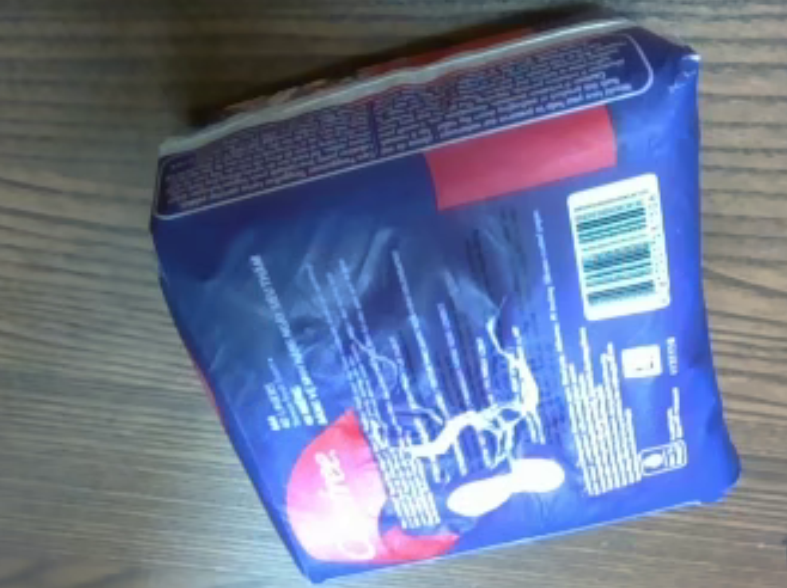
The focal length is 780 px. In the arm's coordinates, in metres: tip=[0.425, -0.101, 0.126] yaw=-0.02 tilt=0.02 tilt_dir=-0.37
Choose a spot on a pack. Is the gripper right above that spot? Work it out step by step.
Pack: pixel (424, 223)
Spot straight below the gripper: (359, 230)
Error right in the image ≈ 0.014 m
Error up in the image ≈ 0.002 m
Image right, in the arm's axes = (cos(yaw), sin(yaw)) = (cos(-0.02), sin(-0.02)) = (1.000, -0.020)
Image up, in the arm's axes = (-sin(yaw), cos(yaw)) = (0.020, 1.000)
Move = error right · image right + error up · image up = 0.014 · (1.000, -0.020) + 0.002 · (0.020, 1.000) = (0.014, 0.002) m
Target = tip + move = (0.425, -0.101) + (0.014, 0.002) = (0.439, -0.099) m
Length of the move = √(0.014² + 0.002²) = 0.014 m
Lined up (within 0.02 m)? 0.014 < 0.02, so yes
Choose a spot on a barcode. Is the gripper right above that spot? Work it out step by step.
Barcode: pixel (615, 211)
Spot straight below the gripper: (359, 230)
Error right in the image ≈ 0.053 m
Error up in the image ≈ 0.005 m
Image right, in the arm's axes = (cos(yaw), sin(yaw)) = (cos(-0.02), sin(-0.02)) = (1.000, -0.020)
Image up, in the arm's axes = (-sin(yaw), cos(yaw)) = (0.020, 1.000)
Move = error right · image right + error up · image up = 0.053 · (1.000, -0.020) + 0.005 · (0.020, 1.000) = (0.053, 0.004) m
Target = tip + move = (0.425, -0.101) + (0.053, 0.004) = (0.478, -0.097) m
Length of the move = √(0.053² + 0.004²) = 0.053 m
Lined up (within 0.02 m)? 0.053 ≥ 0.02, so no
